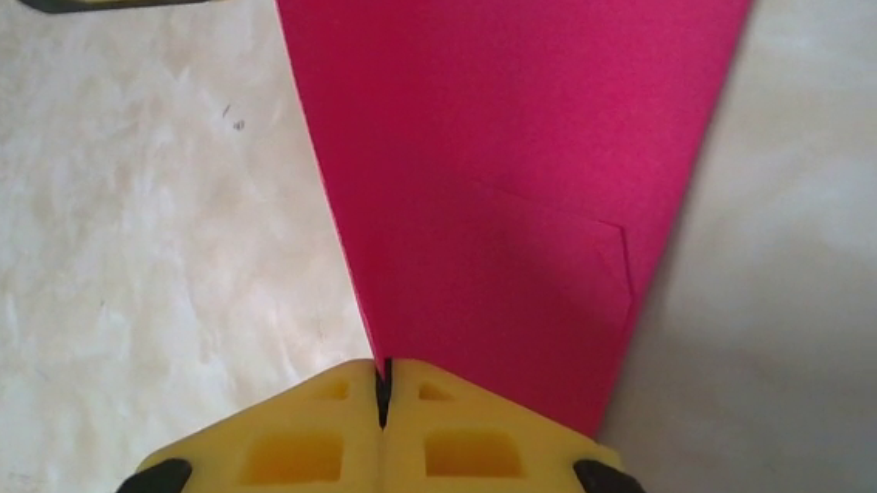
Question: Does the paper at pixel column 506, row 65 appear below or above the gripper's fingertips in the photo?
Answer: The paper at pixel column 506, row 65 appears above the gripper's fingertips in the photo.

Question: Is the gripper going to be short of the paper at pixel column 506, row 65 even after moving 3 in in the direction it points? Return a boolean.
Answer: False

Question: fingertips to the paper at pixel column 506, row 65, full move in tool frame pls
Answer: Shift 23 mm to the right, 39 mm up and 43 mm forward.

